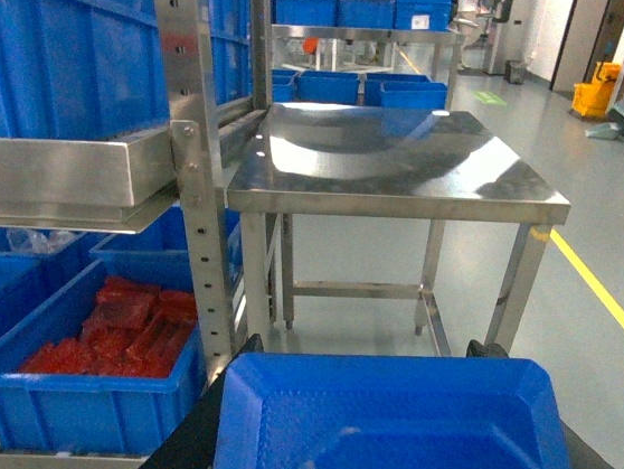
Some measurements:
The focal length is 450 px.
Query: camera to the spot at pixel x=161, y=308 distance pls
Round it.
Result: 42 inches
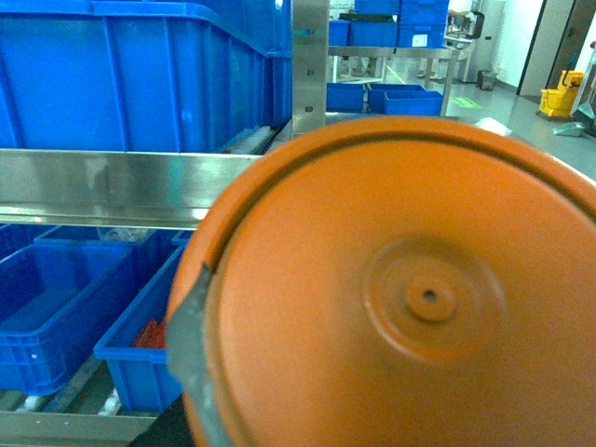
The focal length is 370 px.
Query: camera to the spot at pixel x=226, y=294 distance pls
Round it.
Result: 3 inches
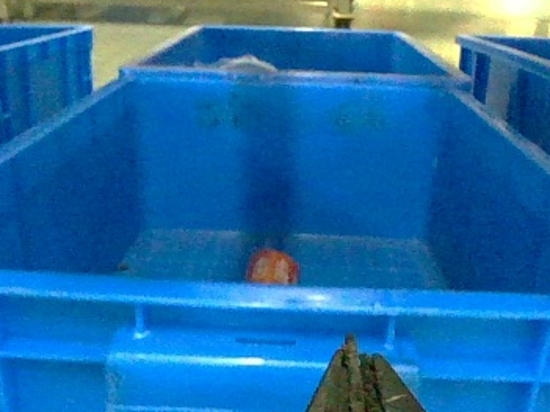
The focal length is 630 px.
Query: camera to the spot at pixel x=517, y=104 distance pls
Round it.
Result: 30 inches
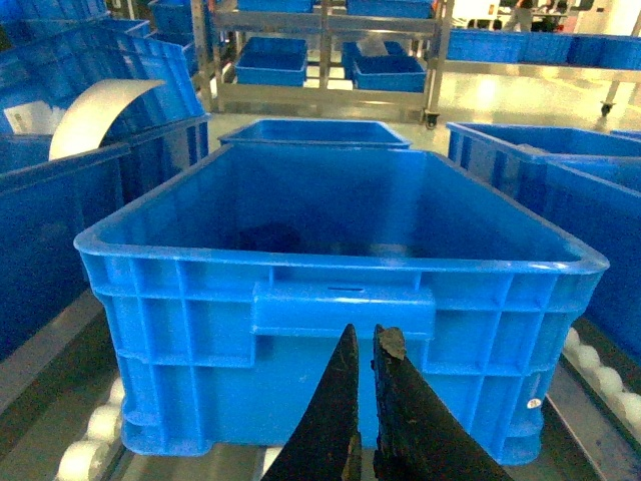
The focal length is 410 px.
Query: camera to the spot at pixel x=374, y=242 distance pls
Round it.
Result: 26 inches
